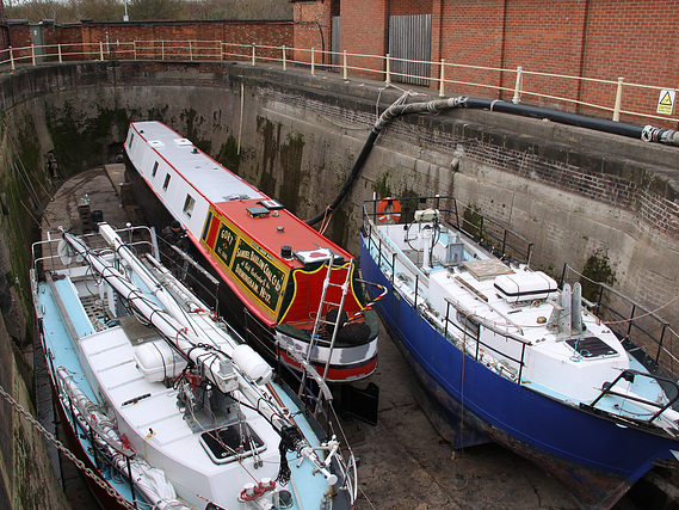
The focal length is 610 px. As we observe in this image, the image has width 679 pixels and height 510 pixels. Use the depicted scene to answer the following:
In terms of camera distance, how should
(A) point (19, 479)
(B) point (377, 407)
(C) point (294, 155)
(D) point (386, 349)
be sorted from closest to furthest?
(A) point (19, 479)
(B) point (377, 407)
(D) point (386, 349)
(C) point (294, 155)

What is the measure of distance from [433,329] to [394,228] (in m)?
3.38

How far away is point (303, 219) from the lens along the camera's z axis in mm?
18385

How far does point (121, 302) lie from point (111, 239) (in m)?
1.02

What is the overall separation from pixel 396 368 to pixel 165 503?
611 cm

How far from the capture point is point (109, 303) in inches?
388

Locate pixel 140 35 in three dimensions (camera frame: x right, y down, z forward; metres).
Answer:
(-8.22, -9.06, 25.17)

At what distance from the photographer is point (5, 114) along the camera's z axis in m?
16.8

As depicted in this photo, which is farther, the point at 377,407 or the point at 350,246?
the point at 350,246

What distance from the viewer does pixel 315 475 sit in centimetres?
702

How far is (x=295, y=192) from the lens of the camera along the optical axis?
19.1 meters

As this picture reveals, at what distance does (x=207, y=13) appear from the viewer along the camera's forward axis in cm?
4512

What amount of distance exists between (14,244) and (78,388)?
5738mm

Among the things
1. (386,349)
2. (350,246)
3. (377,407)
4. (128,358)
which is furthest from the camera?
(350,246)

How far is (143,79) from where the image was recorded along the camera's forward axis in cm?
2388

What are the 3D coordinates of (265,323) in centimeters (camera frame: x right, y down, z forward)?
(-121, 111, 1003)

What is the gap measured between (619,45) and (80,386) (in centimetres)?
1138

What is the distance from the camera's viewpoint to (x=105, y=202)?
1963 cm

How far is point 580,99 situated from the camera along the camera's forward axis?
13.1 m

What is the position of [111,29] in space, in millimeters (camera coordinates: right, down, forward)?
(-9255, -9156, 24734)

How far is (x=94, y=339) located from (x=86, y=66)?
57.7 feet

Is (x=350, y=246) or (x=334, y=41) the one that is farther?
(x=334, y=41)

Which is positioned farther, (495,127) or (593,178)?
(495,127)
